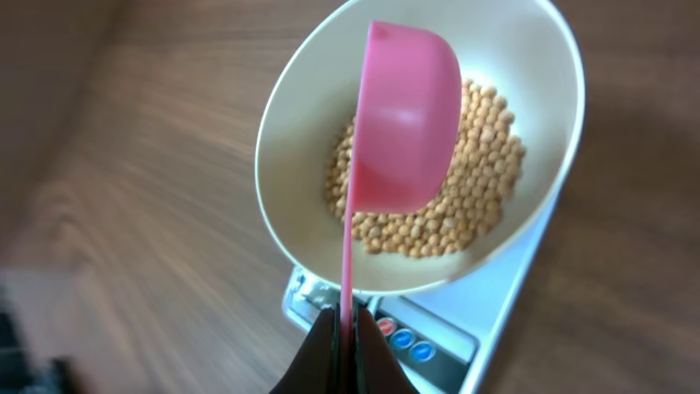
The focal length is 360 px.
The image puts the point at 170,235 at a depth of 419 mm.
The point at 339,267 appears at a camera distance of 188 mm.
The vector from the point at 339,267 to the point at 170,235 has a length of 310 mm.
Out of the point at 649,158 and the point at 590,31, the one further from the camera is the point at 590,31.
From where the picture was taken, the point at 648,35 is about 212 mm away.
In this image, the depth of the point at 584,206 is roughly 207 mm.
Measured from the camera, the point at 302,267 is 175 mm away.
